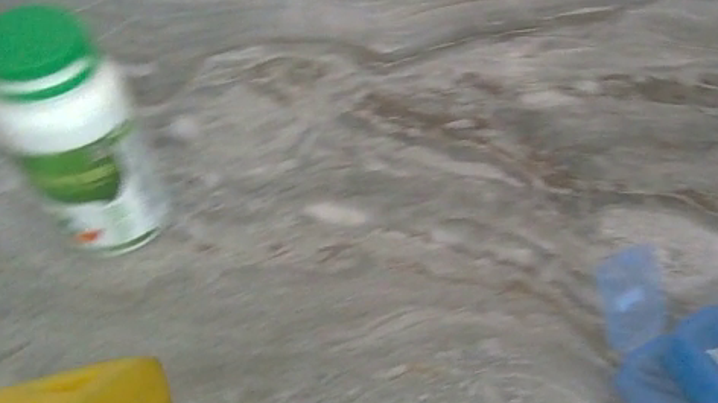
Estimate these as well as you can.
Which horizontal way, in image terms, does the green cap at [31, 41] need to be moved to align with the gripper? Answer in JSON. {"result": "right"}
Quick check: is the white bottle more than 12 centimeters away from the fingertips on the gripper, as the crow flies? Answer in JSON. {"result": true}
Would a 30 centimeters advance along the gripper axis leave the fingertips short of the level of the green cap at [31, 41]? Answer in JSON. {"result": false}
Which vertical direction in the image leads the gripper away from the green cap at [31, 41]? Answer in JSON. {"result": "down"}
